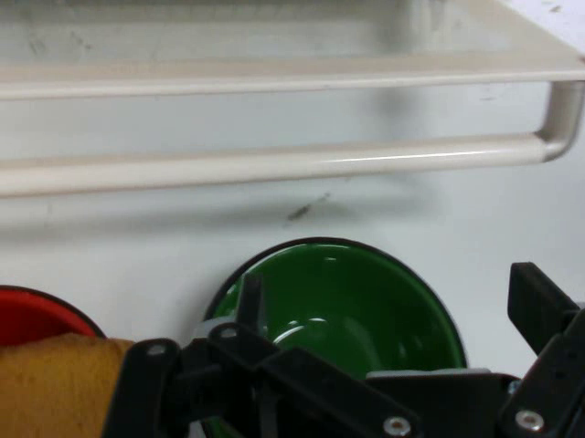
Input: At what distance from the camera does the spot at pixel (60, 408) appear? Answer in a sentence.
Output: Relative to the camera, the spot at pixel (60, 408) sits at a depth of 26.5 centimeters.
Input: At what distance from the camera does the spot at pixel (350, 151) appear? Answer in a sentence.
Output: Relative to the camera, the spot at pixel (350, 151) sits at a depth of 27.0 centimeters.
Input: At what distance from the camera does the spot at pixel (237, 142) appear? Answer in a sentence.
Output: Relative to the camera, the spot at pixel (237, 142) sits at a depth of 40.8 centimeters.
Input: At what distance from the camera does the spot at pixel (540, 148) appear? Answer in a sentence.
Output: Relative to the camera, the spot at pixel (540, 148) sits at a depth of 28.7 centimeters.
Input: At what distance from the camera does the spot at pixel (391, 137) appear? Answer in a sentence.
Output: Relative to the camera, the spot at pixel (391, 137) sits at a depth of 42.5 centimeters.
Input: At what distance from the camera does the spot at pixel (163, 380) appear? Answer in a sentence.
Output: Relative to the camera, the spot at pixel (163, 380) sits at a depth of 11.5 centimeters.
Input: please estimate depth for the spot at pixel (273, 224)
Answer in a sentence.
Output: From the lens, the spot at pixel (273, 224) is about 38.6 centimeters away.
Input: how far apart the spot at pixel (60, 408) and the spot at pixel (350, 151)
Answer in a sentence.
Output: The 3D distance between the spot at pixel (60, 408) and the spot at pixel (350, 151) comes to 18.6 centimeters.
